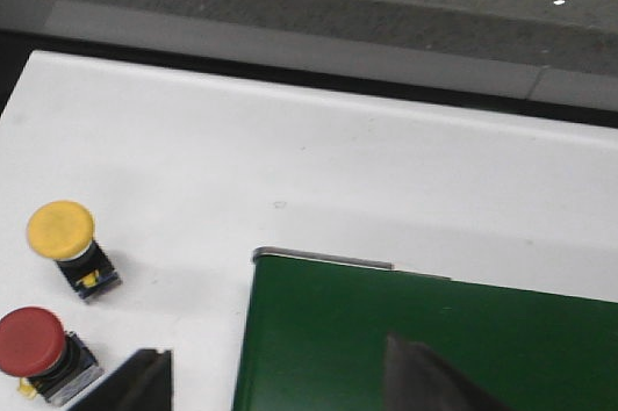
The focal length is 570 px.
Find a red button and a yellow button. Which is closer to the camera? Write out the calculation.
Red button: pixel (26, 345), depth ≈ 29.7 cm
Yellow button: pixel (62, 226), depth ≈ 32.8 cm
Compare the depths: 29.7 < 32.8
Answer: red button
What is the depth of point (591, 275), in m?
0.398
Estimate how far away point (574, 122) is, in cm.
46.1
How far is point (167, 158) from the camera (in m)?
0.439
